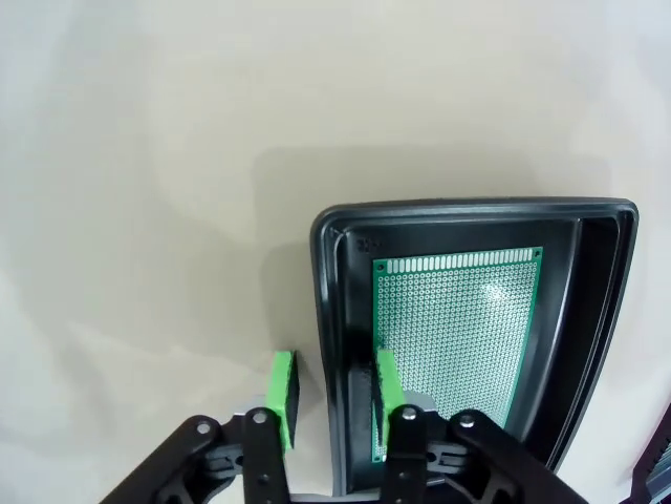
Operator: the depth at the perforated green rectangular board at (456,327)? Report lengths in millimeters.
Robot: approximately 163 millimetres
Operator: What's the depth of the beige tabletop at (158,158) in this frame? Report lengths in millimeters.
Robot: approximately 127 millimetres
Operator: Report the point-to-point distance between the beige tabletop at (158,158) and the perforated green rectangular board at (456,327). Report lengths in millimeters.
Robot: approximately 143 millimetres
Operator: Is the point at (229,129) or is the point at (472,347) the farther one from the camera?
Robot: the point at (472,347)
